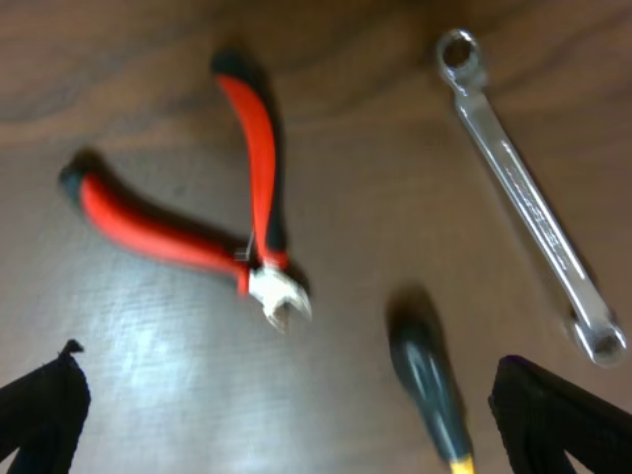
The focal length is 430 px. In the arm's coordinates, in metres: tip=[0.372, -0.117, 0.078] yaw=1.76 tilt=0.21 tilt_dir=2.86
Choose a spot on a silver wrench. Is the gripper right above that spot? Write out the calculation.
Silver wrench: at (601, 337)
Going straight down, the gripper lands at: (267, 274)
Gap right in the picture ≈ 0.156 m
Gap up in the picture ≈ -0.037 m
Picture right, in the arm's axes = (cos(yaw), sin(yaw)) = (cos(1.76), sin(1.76)) = (-0.188, 0.982)
Picture up, in the arm's axes = (-sin(yaw), cos(yaw)) = (-0.982, -0.188)
Move = gap right * picture right + gap up * picture up = 0.156 * (-0.188, 0.982) + (-0.037) * (-0.982, -0.188) = (0.007, 0.160) m
Target = tip + move = (0.372, -0.117) + (0.007, 0.160) = (0.379, 0.043) m
Distance to move = sqrt(0.007^2 + 0.160^2) = 0.160 m
Lined up (within 0.02 m)? 0.160 >= 0.02, so no
